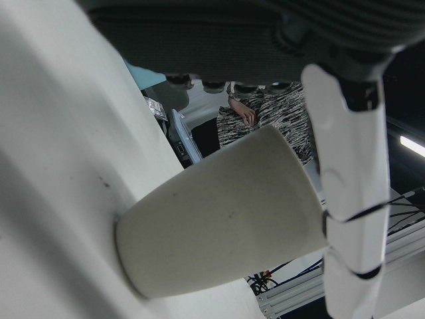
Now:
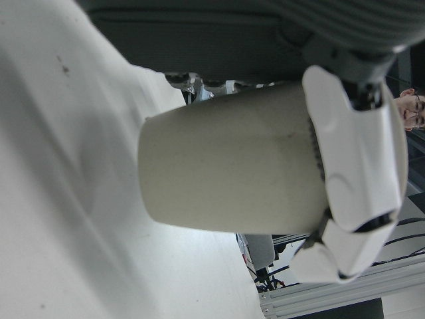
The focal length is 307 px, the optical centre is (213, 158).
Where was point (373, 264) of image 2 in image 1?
hidden
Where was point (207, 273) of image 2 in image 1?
[220, 299]
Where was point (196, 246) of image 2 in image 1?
hidden
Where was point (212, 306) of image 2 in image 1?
out of view
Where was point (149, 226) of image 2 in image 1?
hidden
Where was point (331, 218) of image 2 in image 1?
on the gripper
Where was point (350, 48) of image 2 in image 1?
on the gripper
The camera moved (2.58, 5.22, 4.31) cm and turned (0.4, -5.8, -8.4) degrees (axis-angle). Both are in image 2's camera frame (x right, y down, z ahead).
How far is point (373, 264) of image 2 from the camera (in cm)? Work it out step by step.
Match in image 1: hidden, so can't triangulate
Depth by eye ≈ 63.8 cm
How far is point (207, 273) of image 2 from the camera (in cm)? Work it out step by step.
Match in image 1: (220, 299)
Lens distortion: small
Corrected for the turn = (220, 299) rotated by (-0.4, 5.8, 8.4) degrees = (230, 304)
Parallax in y = 304 - 273 = 31 px
Pixels from centre = 304 - 158 = 146 px
Depth = (focal length × move down - pixels from centre × move ahead) / parallax = (307 × 5.22 - 146 × 4.31) / 31 = (1602.54 - 629.26) / 31 = 973.28 / 31 = 31.4 cm
